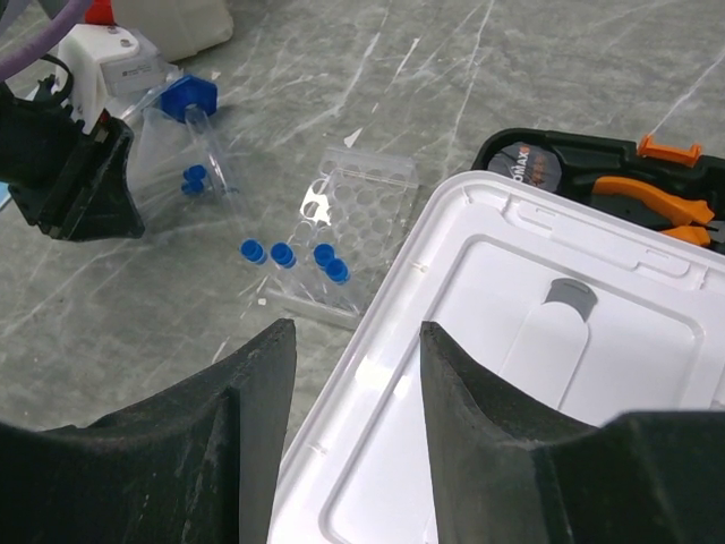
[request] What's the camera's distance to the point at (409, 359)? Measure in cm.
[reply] Roughly 32cm
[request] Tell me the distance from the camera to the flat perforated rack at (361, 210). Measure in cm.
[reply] Roughly 41cm
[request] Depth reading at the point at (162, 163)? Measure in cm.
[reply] Roughly 47cm
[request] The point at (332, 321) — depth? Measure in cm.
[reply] Roughly 38cm
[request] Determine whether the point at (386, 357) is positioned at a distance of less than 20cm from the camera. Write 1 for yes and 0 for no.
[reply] 0
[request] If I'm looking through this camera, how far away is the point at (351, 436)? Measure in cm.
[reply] Roughly 31cm
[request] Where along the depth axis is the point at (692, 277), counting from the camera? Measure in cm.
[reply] Roughly 29cm
